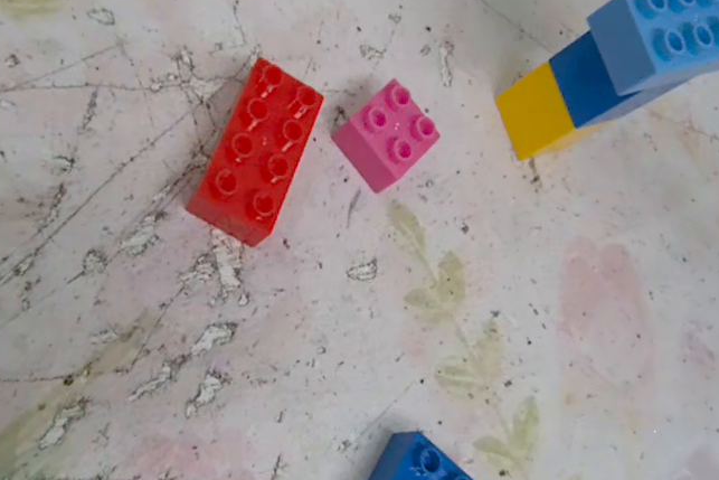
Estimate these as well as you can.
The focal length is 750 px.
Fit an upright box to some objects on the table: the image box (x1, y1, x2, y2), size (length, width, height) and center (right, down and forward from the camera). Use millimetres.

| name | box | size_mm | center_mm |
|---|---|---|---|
| red toy block | [188, 58, 323, 246] | [65, 31, 23] | [-42, -31, 296] |
| pink toy block | [334, 82, 438, 194] | [33, 30, 23] | [10, -41, 327] |

